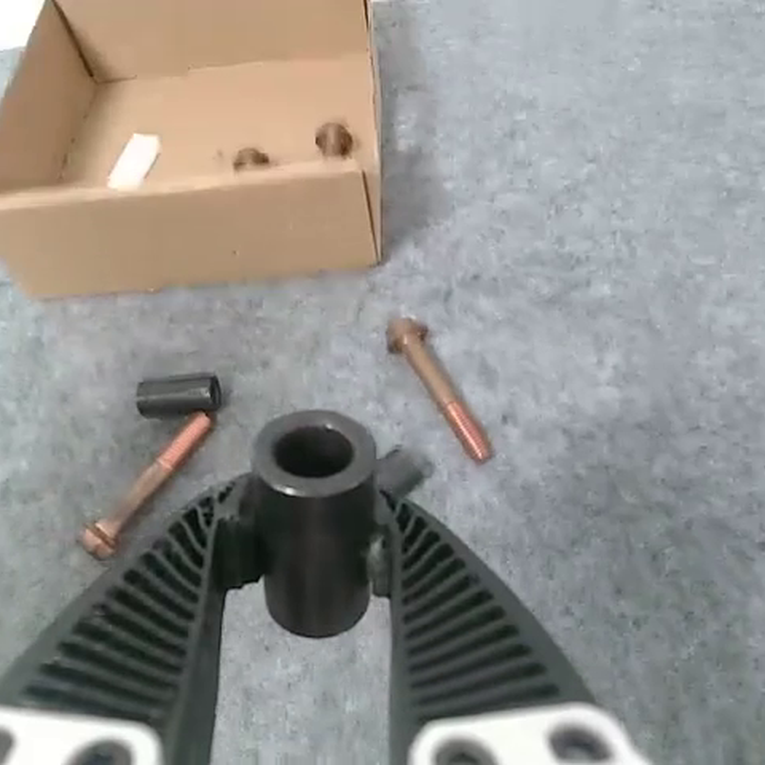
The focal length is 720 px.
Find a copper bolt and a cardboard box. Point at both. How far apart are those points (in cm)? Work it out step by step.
Copper bolt: pixel (407, 335), depth ≈ 32.3 cm
Cardboard box: pixel (219, 78), depth ≈ 46.1 cm
Gap across the image ≈ 20.5 cm
Depth gap = 46.1 − 32.3 = 13.8 cm
Total distance = √(gap across the image² + depth gap²) = √(20.5² + 13.8²) = 24.7 cm
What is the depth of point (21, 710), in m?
0.08
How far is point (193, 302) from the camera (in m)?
0.37
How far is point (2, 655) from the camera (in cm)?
28.5
